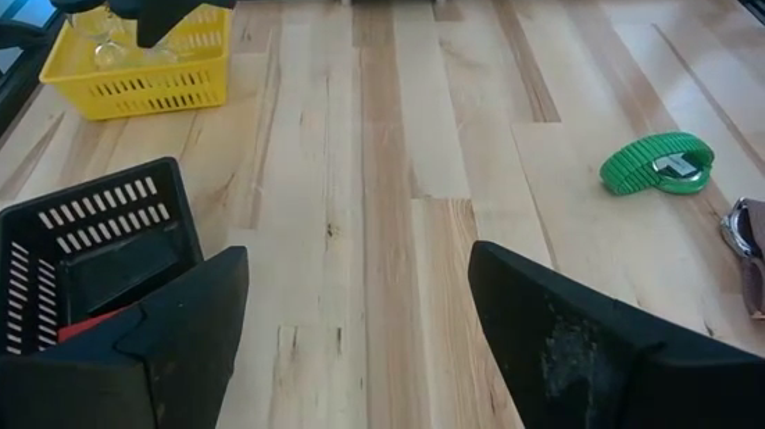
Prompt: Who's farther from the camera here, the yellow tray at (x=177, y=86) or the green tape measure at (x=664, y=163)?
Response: The yellow tray.

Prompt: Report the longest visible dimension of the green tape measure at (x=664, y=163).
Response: Roughly 3.1 in.

